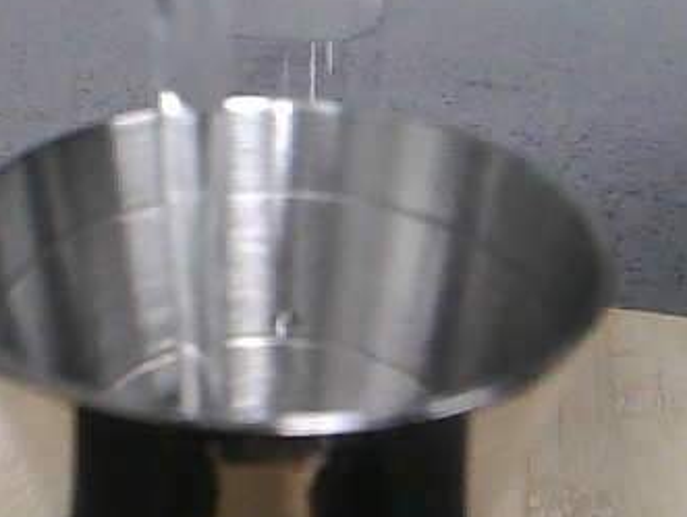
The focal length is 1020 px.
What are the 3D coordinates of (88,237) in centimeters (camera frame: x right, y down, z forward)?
(-2.3, -0.2, 9.1)

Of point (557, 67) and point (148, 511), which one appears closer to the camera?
point (148, 511)

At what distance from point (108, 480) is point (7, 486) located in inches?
7.65

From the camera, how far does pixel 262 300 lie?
0.102 meters

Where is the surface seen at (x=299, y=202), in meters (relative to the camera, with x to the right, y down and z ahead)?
(-0.004, -0.005, 0.100)

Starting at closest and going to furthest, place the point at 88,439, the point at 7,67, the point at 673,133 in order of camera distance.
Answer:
the point at 88,439 → the point at 673,133 → the point at 7,67

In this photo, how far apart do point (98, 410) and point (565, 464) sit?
21.5cm

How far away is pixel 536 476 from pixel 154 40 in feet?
1.197

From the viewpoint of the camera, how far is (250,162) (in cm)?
9.9

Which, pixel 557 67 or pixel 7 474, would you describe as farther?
pixel 557 67

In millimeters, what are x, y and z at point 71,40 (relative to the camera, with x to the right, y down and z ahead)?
(-146, -117, 537)

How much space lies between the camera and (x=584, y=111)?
0.485m

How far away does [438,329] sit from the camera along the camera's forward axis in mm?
98

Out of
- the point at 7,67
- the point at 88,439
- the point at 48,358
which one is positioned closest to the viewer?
the point at 88,439

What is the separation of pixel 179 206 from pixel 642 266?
0.300 meters

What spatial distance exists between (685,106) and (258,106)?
1.424 ft

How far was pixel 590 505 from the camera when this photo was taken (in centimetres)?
24.8

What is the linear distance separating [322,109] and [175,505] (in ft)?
0.160

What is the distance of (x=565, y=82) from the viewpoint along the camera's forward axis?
51.3 centimetres

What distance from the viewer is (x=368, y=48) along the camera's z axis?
21.41 inches

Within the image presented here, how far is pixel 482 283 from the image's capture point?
0.307 ft

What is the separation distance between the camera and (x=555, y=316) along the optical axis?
0.271 ft
